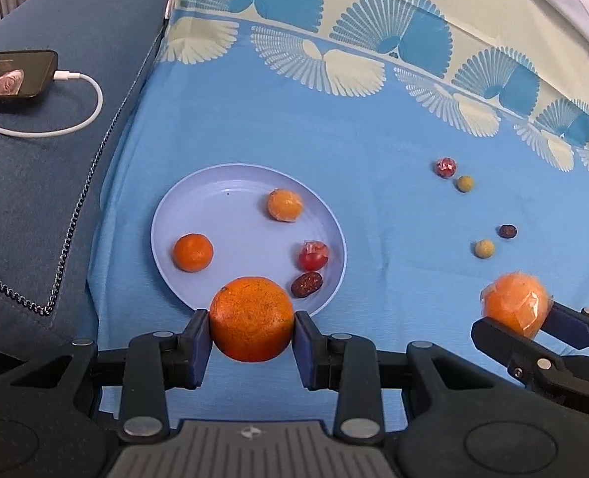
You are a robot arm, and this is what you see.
Measured in 3D, the distance from the spot at pixel [238, 82] to the spot at pixel [403, 98] is 31.7cm.
Measured in 3D, the distance from the spot at pixel [95, 242] to the spot at pixel [403, 45] is 67.9cm.
Measured in 3D, the distance from the spot at pixel [111, 12] to the spot at pixel [136, 392] is 47.4cm.
The spot at pixel [111, 12] lies at roughly 36.0cm from the camera.
From where the picture was taken, the spot at pixel [403, 98] is about 65.0cm away.
Relative to the camera, the spot at pixel [403, 45] sits at a depth of 66.6cm.
The spot at pixel [136, 392] appears at a camera distance of 6.9cm.
The spot at pixel [238, 82] sits deeper in the scene than the spot at pixel [504, 312], by 38.7cm.
